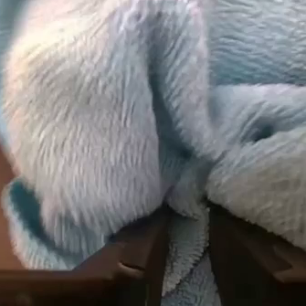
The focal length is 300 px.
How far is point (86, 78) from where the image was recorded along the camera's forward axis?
0.066 m

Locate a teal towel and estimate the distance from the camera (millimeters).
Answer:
(142,111), 69 millimeters

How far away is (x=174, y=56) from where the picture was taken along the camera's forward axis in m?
0.068

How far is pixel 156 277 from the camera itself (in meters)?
0.071

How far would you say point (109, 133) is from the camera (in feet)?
0.229

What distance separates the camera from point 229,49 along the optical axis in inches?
3.06

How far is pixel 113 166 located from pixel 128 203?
0.034 ft

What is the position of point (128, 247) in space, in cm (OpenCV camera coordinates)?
(-0.6, 2.1, 6.7)

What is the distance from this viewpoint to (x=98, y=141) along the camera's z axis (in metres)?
0.070

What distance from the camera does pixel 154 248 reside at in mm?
69

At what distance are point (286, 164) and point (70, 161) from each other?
51mm

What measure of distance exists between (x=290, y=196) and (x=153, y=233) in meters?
0.034

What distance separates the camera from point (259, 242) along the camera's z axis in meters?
0.070

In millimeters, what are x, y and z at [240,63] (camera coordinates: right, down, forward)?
(23, -24, 78)
